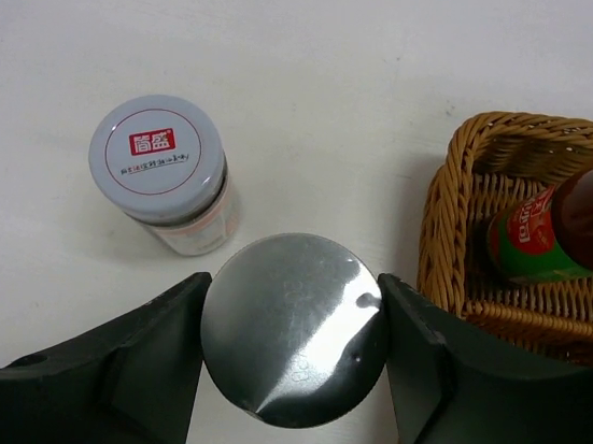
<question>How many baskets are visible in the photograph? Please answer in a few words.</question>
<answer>One basket</answer>
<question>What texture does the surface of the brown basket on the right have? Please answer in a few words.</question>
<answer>A woven, wicker-like texture</answer>
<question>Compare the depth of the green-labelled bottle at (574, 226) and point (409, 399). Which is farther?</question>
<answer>the green-labelled bottle at (574, 226)</answer>
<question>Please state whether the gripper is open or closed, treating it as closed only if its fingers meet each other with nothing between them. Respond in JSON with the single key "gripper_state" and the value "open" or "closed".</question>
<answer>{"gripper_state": "open"}</answer>
